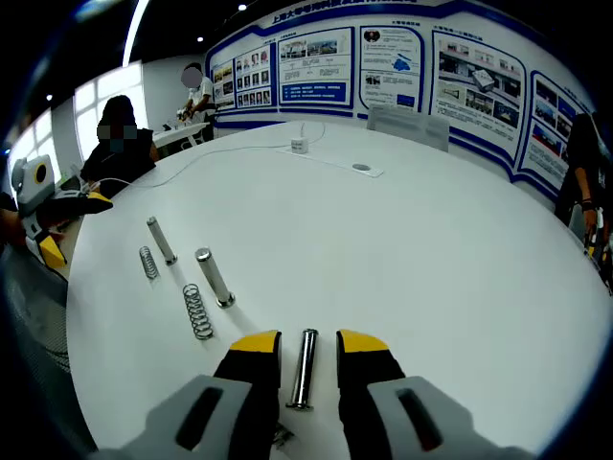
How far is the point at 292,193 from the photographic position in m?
0.31

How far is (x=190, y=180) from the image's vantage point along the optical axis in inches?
14.76

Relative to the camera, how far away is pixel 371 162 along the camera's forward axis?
1.458 ft

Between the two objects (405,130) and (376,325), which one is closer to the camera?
(376,325)

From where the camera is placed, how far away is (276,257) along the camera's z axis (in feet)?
0.66

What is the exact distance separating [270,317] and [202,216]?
19.2 centimetres

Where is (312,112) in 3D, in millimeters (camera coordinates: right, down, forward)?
(34, -1598, 2230)

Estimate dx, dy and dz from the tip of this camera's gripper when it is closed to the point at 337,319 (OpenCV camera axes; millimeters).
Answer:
(18, 2, 22)

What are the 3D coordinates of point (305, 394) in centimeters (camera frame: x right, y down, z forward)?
(-0.3, 9.3, 9.4)

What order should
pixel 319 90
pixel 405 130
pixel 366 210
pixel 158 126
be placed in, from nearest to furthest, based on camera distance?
1. pixel 366 210
2. pixel 405 130
3. pixel 319 90
4. pixel 158 126

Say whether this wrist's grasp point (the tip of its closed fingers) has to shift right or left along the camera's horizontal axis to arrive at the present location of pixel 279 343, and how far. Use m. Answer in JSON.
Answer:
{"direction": "left", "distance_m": 0.020}

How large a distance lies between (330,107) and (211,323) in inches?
99.12

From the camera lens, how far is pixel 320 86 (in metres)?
1.93

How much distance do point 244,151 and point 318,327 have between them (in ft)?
1.72

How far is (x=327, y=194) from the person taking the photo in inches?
12.06

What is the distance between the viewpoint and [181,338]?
125 millimetres

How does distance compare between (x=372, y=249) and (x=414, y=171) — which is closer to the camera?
(x=372, y=249)

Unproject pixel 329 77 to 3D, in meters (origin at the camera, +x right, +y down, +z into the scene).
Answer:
(0.219, -1.855, 1.786)

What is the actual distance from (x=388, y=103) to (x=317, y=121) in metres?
0.97

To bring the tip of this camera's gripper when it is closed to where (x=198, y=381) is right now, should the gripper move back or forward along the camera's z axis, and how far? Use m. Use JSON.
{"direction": "back", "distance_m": 0.074}

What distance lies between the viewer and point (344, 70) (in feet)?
5.35

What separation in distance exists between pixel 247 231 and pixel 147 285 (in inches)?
5.38

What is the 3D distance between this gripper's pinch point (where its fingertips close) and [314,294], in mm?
43

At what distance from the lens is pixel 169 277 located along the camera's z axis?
17.3cm

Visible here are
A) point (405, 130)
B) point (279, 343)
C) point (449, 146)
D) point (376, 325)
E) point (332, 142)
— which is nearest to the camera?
point (279, 343)

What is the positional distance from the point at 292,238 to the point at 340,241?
0.174 ft

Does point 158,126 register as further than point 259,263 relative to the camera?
Yes
